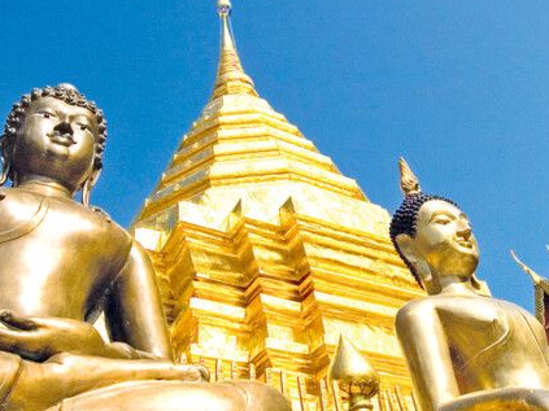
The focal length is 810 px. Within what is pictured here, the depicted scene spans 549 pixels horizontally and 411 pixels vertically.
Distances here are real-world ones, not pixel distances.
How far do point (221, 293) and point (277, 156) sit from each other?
132 inches

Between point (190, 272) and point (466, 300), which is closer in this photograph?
point (466, 300)

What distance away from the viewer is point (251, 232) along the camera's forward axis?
7.12m

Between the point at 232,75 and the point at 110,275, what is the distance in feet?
38.2

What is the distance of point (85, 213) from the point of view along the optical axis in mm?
2372

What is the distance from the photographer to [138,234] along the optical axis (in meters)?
7.59

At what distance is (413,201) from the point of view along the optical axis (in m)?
3.22

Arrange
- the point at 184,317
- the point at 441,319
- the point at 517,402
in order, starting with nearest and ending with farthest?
the point at 517,402 < the point at 441,319 < the point at 184,317

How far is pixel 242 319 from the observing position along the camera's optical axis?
6564 mm

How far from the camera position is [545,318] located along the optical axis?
280 inches

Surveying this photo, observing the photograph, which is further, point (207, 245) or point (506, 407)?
point (207, 245)

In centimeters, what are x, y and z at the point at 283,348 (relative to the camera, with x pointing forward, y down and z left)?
(611, 108, -6)

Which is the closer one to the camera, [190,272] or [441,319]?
[441,319]

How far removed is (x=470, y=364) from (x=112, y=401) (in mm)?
1448

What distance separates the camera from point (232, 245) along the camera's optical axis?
725 cm

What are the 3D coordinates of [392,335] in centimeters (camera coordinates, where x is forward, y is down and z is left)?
(659, 105, -95)

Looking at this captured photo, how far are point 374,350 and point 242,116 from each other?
554 cm

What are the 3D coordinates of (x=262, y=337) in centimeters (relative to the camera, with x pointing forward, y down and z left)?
(624, 102, 9)

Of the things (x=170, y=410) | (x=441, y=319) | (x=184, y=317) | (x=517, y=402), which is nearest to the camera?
(x=170, y=410)

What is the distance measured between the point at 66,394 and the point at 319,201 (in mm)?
6929

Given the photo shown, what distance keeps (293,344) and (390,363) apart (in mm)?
749

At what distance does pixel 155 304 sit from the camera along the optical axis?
7.93 ft

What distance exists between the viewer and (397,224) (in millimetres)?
3252
